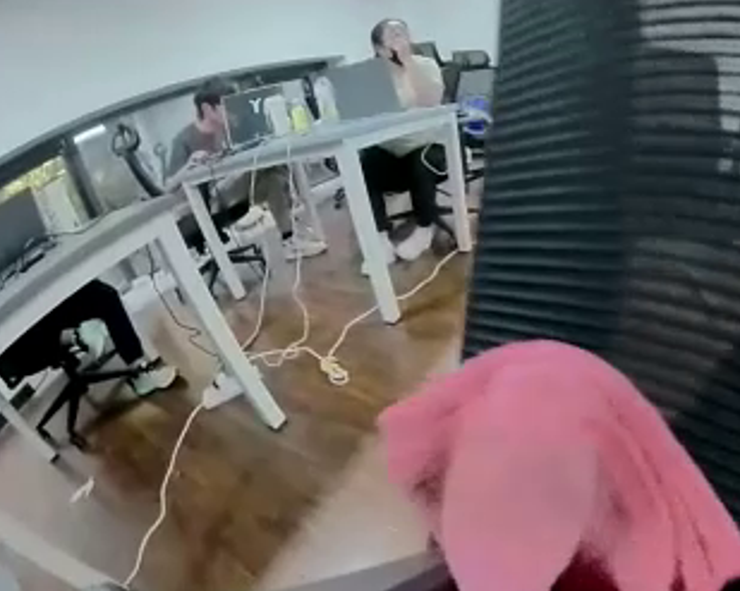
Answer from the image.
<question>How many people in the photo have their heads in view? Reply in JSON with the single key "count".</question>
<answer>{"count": 2}</answer>
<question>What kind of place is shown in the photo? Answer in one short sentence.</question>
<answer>It is an office with desks, computers and a wooden floor.</answer>
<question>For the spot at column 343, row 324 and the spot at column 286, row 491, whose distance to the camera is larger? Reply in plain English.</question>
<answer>Checking the spot at column 343, row 324 against the spot at column 286, row 491, the farther from the camera turns out to be the spot at column 343, row 324.</answer>
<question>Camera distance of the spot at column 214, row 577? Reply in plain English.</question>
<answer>The scene depth at the spot at column 214, row 577 is 78.3 centimetres.</answer>
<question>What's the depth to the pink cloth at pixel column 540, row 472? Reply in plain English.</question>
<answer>By my estimate, the pink cloth at pixel column 540, row 472 is 7.0 centimetres from the camera.</answer>
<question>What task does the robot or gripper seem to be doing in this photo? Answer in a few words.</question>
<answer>Handling a pink cloth</answer>
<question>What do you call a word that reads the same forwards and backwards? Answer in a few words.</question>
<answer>A palindrome</answer>
